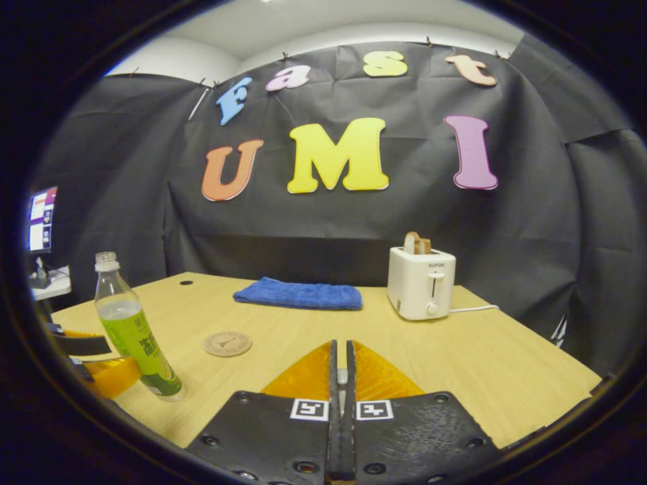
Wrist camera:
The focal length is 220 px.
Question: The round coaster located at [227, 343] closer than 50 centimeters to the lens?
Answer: Yes

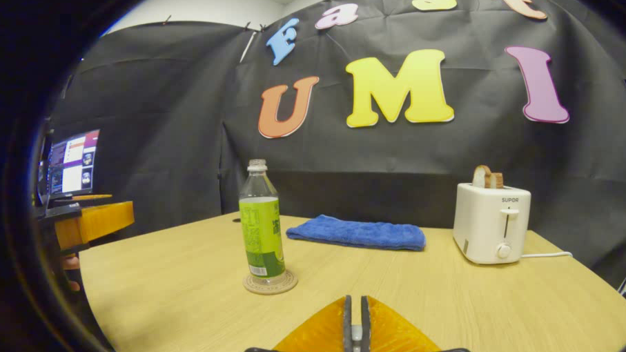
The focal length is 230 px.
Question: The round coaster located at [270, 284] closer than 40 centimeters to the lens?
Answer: Yes

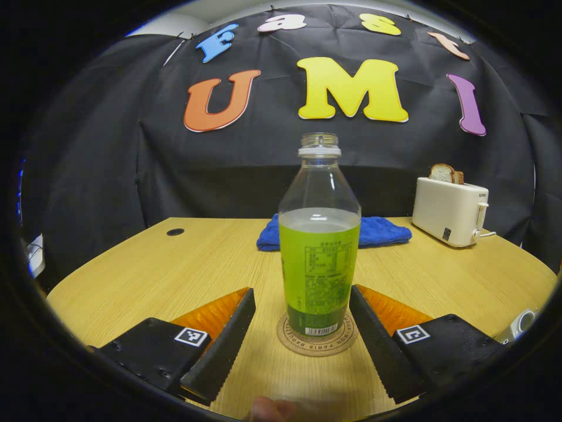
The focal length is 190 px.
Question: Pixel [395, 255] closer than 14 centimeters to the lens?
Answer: No

